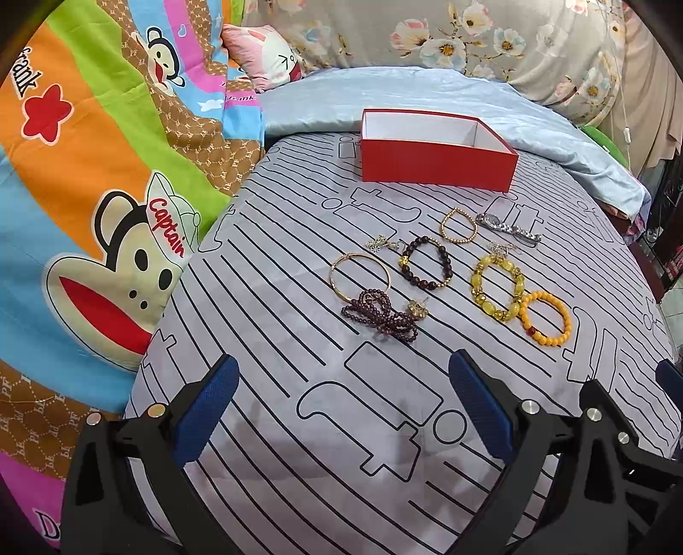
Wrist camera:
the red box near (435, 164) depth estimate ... 12.4in
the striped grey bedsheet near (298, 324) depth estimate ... 8.6in
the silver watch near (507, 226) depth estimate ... 11.0in
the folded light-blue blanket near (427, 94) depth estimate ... 25.0in
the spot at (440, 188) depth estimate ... 13.1in
